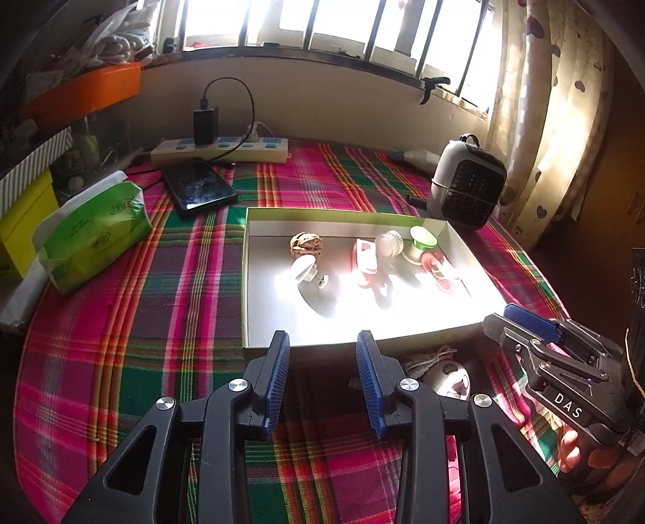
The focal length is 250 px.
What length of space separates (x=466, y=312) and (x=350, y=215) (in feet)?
0.532

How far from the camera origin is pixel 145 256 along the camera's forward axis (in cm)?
20.5

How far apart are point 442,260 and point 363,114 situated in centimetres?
43.7

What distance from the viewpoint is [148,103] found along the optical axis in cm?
34.5

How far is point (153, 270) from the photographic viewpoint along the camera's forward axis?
0.197 meters

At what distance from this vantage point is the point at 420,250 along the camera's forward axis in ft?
0.859

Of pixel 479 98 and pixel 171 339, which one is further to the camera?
pixel 479 98

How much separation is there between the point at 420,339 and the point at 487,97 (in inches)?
31.01

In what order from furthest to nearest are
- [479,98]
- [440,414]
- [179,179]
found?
[479,98] > [179,179] > [440,414]

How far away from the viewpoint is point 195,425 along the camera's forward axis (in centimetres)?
6.2

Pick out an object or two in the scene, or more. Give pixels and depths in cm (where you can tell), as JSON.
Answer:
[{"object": "heart-print curtain", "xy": [564, 100]}, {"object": "pouch", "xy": [451, 372], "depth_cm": 16.2}, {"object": "plaid cloth", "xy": [193, 282], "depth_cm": 19.8}]

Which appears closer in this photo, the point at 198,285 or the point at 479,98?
the point at 198,285

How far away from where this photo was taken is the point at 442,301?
234mm

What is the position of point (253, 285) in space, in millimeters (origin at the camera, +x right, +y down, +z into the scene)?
(-58, 10, 206)

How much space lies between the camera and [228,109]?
423mm

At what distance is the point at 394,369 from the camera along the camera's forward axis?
9.0 centimetres

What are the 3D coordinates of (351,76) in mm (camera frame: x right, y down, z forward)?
(64, -437, 421)

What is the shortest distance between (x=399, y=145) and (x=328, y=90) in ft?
0.766
